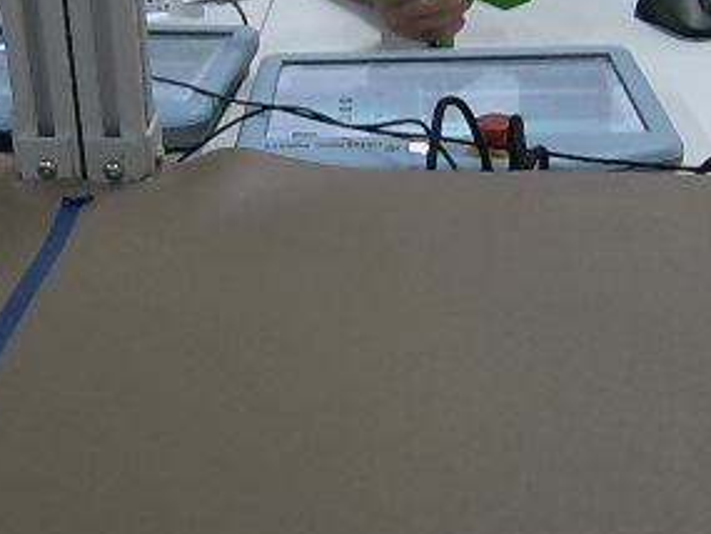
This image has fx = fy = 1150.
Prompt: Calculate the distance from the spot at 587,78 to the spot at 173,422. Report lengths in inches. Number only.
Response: 23.3

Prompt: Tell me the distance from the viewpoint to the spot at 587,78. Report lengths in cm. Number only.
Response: 89.6

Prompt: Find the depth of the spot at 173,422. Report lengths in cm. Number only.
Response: 39.4

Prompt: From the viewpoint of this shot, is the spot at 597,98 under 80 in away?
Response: yep

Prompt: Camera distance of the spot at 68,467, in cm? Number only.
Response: 37.2

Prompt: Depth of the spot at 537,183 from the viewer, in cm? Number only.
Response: 55.7

